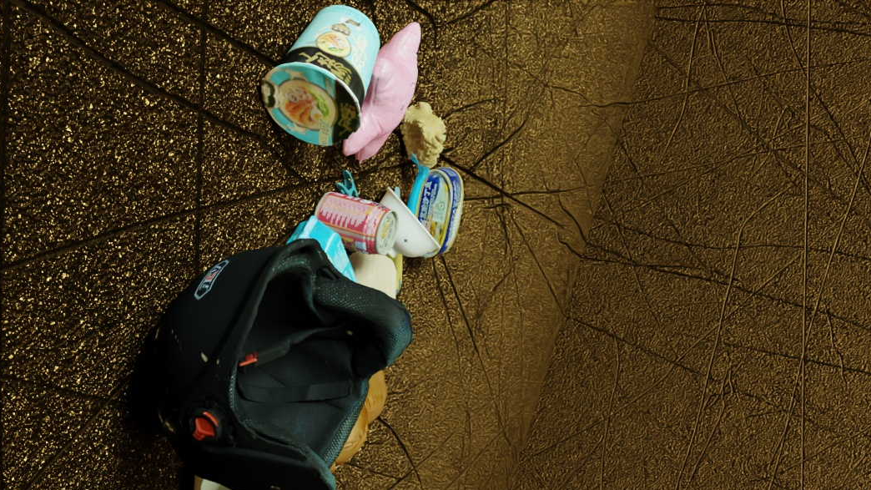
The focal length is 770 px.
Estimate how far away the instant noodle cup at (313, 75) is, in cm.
81.7
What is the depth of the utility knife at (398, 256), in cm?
122.8
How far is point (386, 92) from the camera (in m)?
0.930
